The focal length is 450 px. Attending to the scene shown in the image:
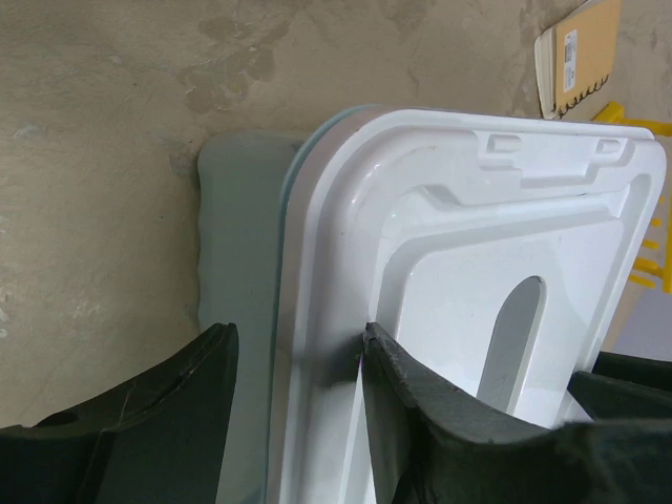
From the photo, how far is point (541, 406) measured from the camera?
26.0 centimetres

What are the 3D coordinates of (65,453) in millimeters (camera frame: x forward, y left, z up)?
(46, 29, -21)

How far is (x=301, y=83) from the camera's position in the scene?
0.27m

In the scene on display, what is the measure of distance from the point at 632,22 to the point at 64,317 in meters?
0.59

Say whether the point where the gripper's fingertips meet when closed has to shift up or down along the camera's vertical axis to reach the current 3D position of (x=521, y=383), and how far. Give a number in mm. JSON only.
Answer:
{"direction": "down", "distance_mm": 42}

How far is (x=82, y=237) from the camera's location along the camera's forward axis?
0.743 feet

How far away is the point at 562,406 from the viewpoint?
0.922 ft

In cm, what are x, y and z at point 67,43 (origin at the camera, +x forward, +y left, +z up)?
(19.7, 12.0, 9.3)

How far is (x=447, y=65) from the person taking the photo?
34.0cm

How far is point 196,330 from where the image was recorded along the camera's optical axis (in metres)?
0.28

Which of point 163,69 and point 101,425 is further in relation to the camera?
point 163,69

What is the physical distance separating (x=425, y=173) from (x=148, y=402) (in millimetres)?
96

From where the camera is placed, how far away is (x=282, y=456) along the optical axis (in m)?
0.15

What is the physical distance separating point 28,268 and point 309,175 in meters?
0.17

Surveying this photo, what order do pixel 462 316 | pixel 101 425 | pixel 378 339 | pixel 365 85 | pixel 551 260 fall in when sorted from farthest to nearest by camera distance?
pixel 365 85
pixel 551 260
pixel 462 316
pixel 378 339
pixel 101 425

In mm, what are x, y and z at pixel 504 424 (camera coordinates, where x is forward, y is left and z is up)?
(69, -26, -26)

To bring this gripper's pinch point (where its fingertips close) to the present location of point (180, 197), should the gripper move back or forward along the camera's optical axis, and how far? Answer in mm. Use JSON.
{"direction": "forward", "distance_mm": 103}

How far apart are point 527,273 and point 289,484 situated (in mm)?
129

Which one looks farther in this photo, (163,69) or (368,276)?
(163,69)

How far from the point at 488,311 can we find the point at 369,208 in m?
0.09

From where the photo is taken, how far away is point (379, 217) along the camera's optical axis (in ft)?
0.42

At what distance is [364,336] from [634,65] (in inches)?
21.77

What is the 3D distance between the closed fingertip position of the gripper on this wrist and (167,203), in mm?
139

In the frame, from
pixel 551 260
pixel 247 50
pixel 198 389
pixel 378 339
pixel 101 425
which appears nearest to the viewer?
pixel 101 425

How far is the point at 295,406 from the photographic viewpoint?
14.2 centimetres

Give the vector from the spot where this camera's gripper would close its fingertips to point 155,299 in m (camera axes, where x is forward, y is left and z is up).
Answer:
(0.113, 0.093, -0.002)

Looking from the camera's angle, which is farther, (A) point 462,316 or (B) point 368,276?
(A) point 462,316
